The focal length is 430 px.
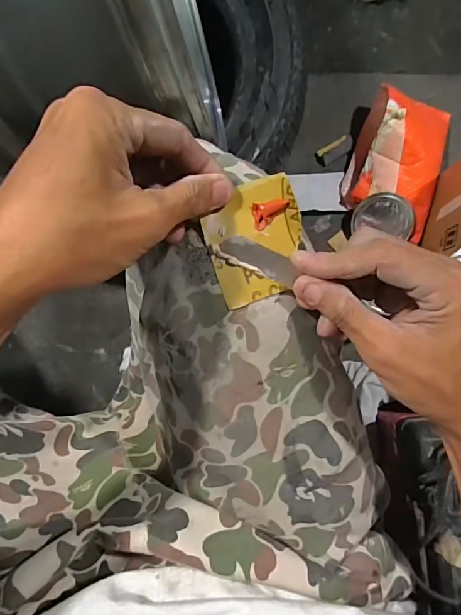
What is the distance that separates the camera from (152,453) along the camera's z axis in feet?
1.410

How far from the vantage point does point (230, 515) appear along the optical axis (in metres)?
0.331

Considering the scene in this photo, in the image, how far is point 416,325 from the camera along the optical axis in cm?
24.5

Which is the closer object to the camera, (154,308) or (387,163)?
(154,308)

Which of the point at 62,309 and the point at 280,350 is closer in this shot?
the point at 280,350

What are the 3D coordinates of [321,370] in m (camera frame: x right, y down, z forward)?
(0.063, 0.044, 0.299)

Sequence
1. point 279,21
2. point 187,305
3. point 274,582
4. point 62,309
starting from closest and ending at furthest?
point 187,305
point 274,582
point 279,21
point 62,309

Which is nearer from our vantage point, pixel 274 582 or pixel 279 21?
pixel 274 582

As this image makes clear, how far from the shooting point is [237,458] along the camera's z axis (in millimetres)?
299

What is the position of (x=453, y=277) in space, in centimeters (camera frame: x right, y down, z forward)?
(12.0, -1.6, 23.1)

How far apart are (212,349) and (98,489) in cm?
21.8

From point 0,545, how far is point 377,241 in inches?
13.47

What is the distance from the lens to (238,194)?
0.833 feet

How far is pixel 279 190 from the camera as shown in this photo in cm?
25.2

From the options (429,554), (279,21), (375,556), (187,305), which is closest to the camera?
(187,305)

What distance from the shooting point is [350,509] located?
0.314m

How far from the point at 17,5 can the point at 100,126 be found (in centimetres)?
17.7

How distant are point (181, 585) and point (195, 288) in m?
0.213

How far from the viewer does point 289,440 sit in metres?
0.291

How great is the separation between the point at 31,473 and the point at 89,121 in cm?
33.2

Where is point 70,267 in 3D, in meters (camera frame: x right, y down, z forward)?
(-0.067, -0.017, 0.180)

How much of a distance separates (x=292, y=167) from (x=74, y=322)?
0.439m

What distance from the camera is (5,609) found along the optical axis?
11.72 inches
